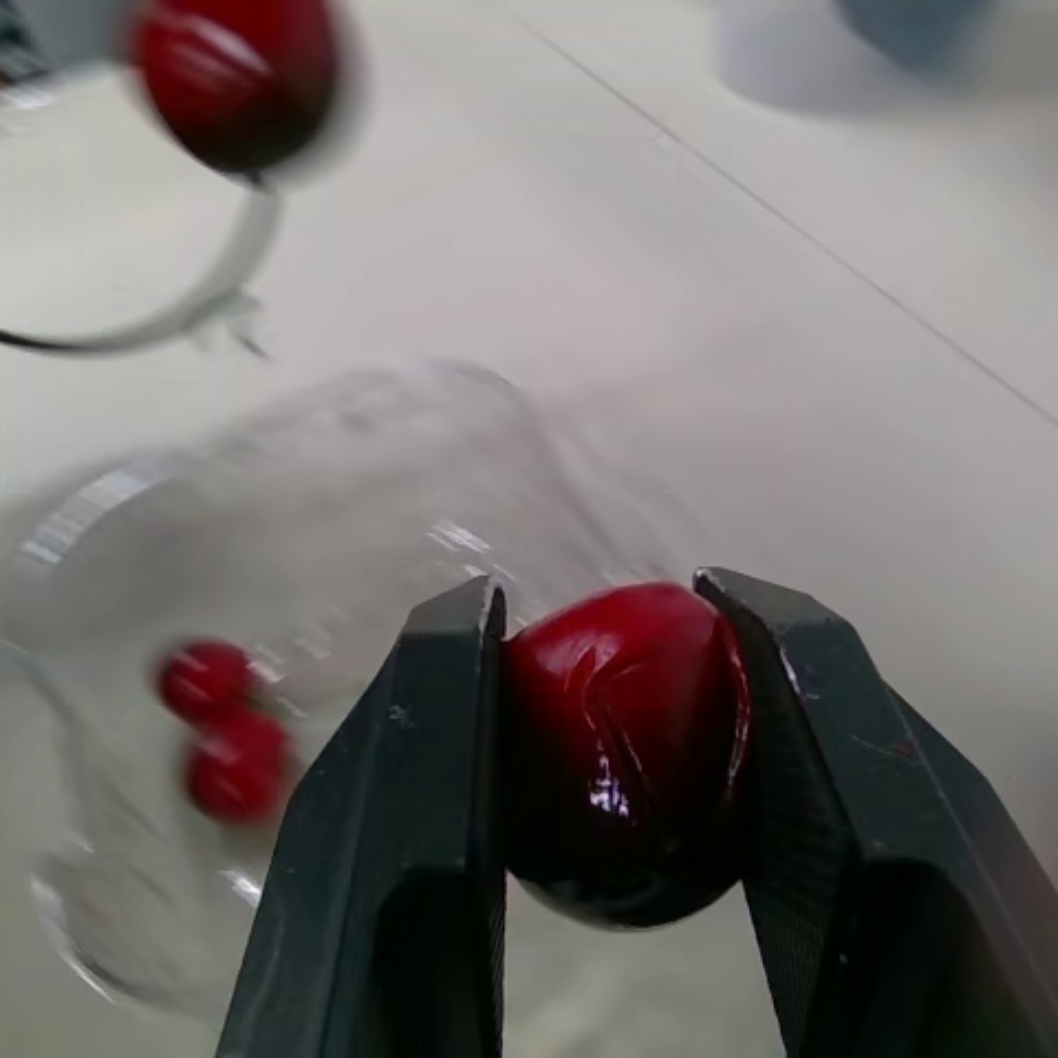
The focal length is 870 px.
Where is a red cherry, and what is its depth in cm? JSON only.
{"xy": [629, 695], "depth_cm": 7.5}
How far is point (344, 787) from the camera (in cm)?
6.6
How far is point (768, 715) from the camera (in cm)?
7.4
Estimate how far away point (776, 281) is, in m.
0.374
